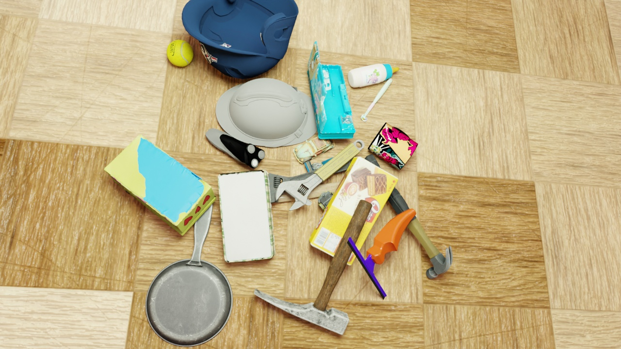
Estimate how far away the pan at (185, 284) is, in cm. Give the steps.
Opposite edges: (211, 206), (172, 344)
True span across the line of sight ≈ 32.2 cm
Span in pixels = √((211 - 172)² + (344 - 206)²) = 143 px
Focal length ≈ 450 px
Distance from the camera = focal length × true span / span in pixels = 450 × 32.2 / 143 = 101.3 cm
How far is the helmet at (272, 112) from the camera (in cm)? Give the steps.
Opposite edges: (215, 113), (314, 114)
True span across the line of sight ≈ 24.4 cm
Span in pixels = √((314 - 215)² + (114 - 113)²) = 99 px
Distance from the camera = focal length × true span / span in pixels = 450 × 24.4 / 99 = 110.9 cm
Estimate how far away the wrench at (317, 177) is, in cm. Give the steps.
Opposite edges: (274, 197), (363, 147)
True span across the line of sight ≈ 24.8 cm
Span in pixels = √((363 - 274)² + (197 - 147)²) = 102 px
Distance from the camera = focal length × true span / span in pixels = 450 × 24.8 / 102 = 109.4 cm
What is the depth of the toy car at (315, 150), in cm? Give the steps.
Opposite edges: (296, 158), (331, 140)
True span across the line of sight ≈ 9.9 cm
Span in pixels = √((331 - 296)² + (158 - 140)²) = 39 px
Distance from the camera = focal length × true span / span in pixels = 450 × 9.9 / 39 = 114.2 cm
